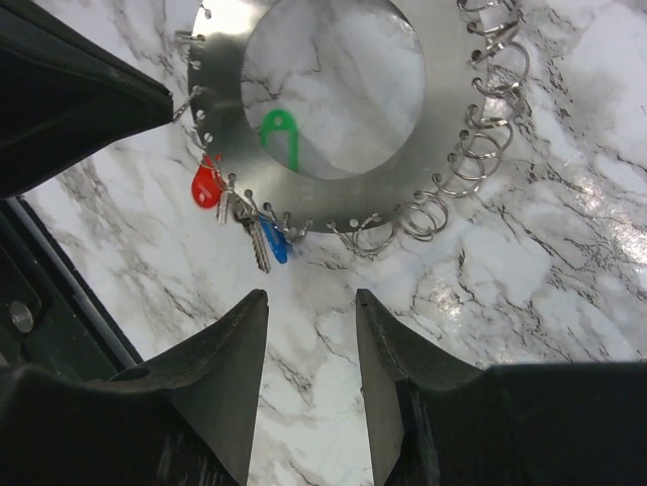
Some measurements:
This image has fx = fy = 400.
Prompt: If this photo were printed and then turned round through a full circle, which side would the red-headed key @ (207, 186) be on, left or right?
Response: left

Prompt: To blur out the red-headed key @ (207, 186) for privacy, which half of the image should I blur, right or left?
Response: left

